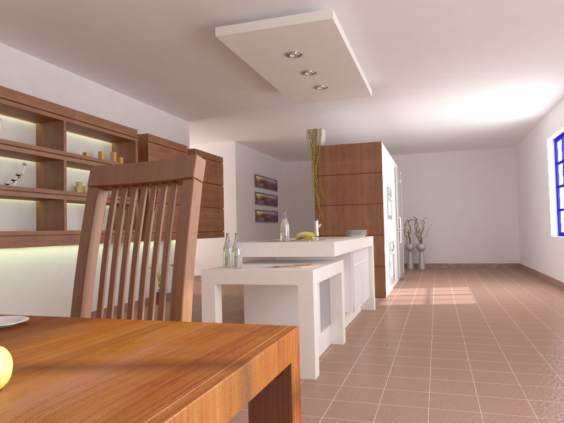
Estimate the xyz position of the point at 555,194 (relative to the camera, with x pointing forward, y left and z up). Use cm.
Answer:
(719, -402, 25)

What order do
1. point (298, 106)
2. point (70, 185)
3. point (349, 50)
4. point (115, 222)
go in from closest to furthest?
point (349, 50), point (70, 185), point (115, 222), point (298, 106)

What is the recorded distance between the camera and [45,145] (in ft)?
14.0

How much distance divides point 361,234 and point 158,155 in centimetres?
247

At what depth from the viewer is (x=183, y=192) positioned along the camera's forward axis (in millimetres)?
1076

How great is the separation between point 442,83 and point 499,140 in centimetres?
446

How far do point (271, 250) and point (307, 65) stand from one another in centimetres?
185

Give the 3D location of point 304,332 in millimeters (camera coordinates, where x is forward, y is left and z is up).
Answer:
(2916, -136, -725)

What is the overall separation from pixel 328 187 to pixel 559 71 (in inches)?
114

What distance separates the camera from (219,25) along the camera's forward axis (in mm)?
3808

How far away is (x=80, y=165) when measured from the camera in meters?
4.54

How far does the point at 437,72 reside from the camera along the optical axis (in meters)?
5.12

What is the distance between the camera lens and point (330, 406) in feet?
8.04

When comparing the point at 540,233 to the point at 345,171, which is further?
the point at 540,233

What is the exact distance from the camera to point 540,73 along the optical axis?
5.22 m

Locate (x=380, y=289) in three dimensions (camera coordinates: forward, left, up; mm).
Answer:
(6224, -1253, -993)

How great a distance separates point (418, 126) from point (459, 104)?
1.36 metres

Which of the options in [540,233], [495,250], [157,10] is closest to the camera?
[157,10]

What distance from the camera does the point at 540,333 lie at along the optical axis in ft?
13.0

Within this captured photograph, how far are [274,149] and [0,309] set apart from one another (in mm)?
6463

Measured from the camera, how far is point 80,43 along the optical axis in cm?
411

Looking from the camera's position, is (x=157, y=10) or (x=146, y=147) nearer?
(x=157, y=10)

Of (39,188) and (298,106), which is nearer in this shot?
(39,188)
